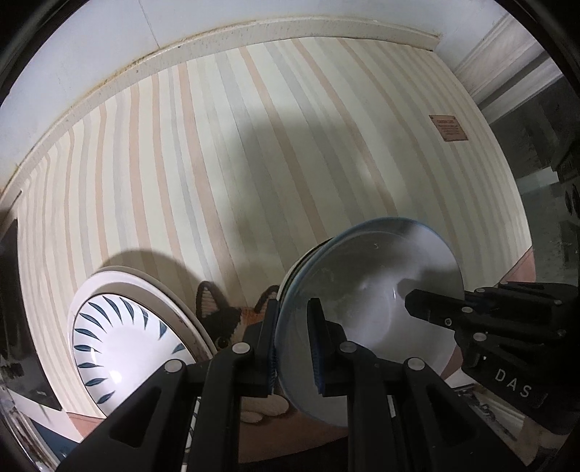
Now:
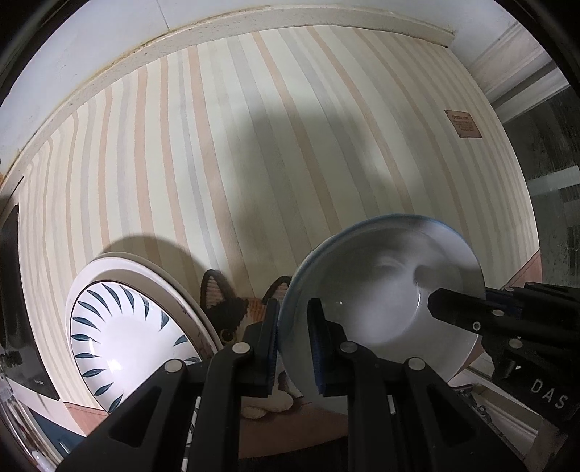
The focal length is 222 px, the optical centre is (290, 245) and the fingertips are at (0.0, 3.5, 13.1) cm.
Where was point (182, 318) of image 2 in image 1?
[179, 327]
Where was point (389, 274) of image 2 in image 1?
[375, 278]
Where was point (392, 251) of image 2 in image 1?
[377, 255]
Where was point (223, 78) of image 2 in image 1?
[212, 93]
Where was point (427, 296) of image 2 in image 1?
[404, 297]
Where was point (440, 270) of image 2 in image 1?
[421, 272]
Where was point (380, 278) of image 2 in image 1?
[366, 282]
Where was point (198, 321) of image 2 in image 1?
[195, 330]
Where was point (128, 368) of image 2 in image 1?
[130, 377]
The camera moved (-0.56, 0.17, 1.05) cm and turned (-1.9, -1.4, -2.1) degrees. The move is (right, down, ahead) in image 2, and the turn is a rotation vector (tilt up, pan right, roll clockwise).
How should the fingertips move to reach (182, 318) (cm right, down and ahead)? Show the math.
In image 1: (179, 327)
Lens distortion: too large to triangulate
Depth ≈ 14.9 cm
Right of the camera ≈ -8.3 cm
Down from the camera ≈ 5.6 cm
From the fingertips = (right, down, depth) - fingertips = (-8.3, 5.6, 14.9) - (0.0, 3.5, 13.1) = (-8.3, 2.1, 1.8) cm
Would the fingertips close on that exact spot? no
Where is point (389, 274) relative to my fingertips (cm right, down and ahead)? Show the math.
In image 1: (375, 278)
Lens distortion: too large to triangulate
Depth ≈ 13.4 cm
Right of the camera ≈ 6.5 cm
Down from the camera ≈ 1.9 cm
From the fingertips = (right, down, depth) - fingertips = (6.5, 1.9, 13.4) - (0.0, 3.5, 13.1) = (6.5, -1.6, 0.3) cm
Would the fingertips close on that exact spot? no
